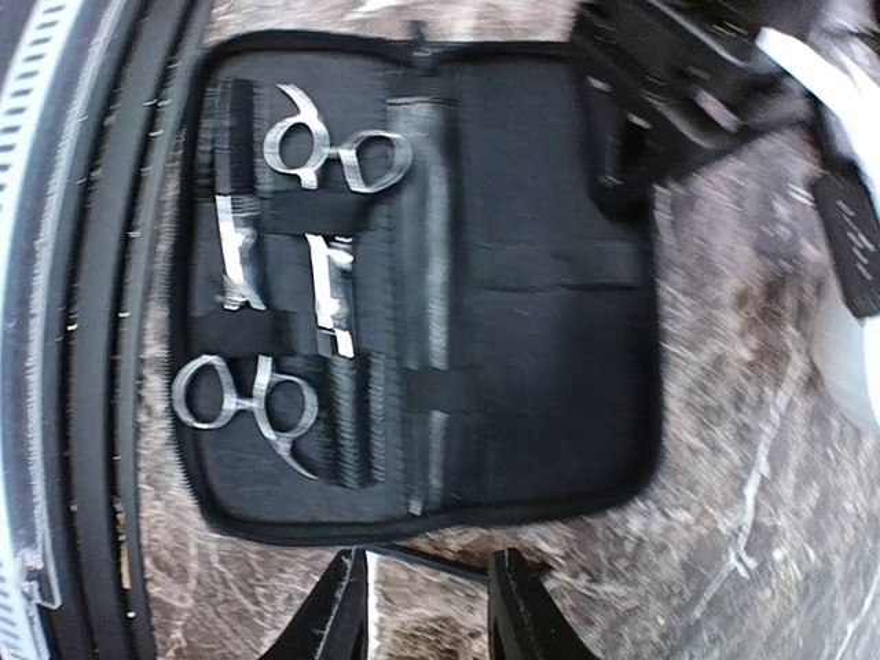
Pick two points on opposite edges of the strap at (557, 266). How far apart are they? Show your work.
Real span ≈ 1.7 cm
Edges: (556, 246), (558, 286)
Apparent span = √((558 - 556)² + (286 - 246)²) = 40 px
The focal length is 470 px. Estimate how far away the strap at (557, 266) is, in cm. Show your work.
Depth = focal length · real span / apparent span = 470 · 1.7 / 40 = 20.0 cm
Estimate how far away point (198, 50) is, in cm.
18.1
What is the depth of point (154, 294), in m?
0.182
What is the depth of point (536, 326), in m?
0.195
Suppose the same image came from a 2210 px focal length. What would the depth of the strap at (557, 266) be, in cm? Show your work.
Depth = focal length · real span / apparent span = 2210 · 1.7 / 40 = 93.9 cm
